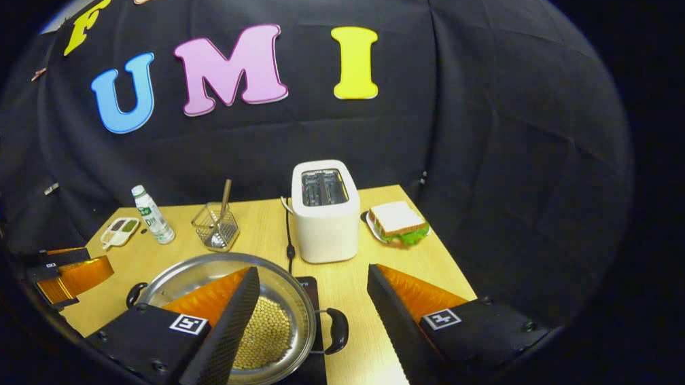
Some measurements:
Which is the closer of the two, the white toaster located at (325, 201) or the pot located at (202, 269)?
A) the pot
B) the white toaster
A
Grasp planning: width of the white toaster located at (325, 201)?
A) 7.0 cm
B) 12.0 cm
B
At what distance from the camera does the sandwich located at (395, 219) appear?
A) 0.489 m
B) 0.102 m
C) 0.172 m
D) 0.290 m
A
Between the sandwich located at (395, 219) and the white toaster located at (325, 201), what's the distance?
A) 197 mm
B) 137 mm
A
